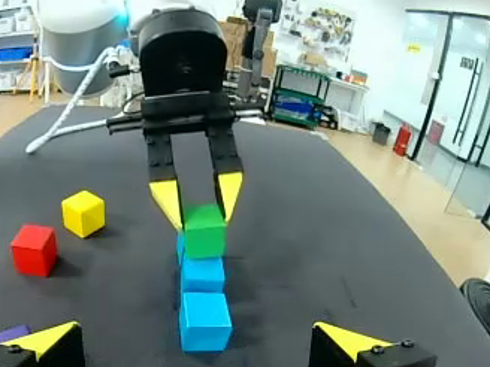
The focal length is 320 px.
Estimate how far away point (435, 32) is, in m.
2.989
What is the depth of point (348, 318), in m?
0.247
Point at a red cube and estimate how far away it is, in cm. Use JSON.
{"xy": [35, 243], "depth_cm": 22.2}
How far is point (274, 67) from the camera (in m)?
3.565
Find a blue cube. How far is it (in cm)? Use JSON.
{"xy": [203, 317], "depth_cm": 19.5}
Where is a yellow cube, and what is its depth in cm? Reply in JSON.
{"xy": [84, 209], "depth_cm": 27.3}
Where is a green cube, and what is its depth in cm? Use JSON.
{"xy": [203, 220], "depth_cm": 23.5}
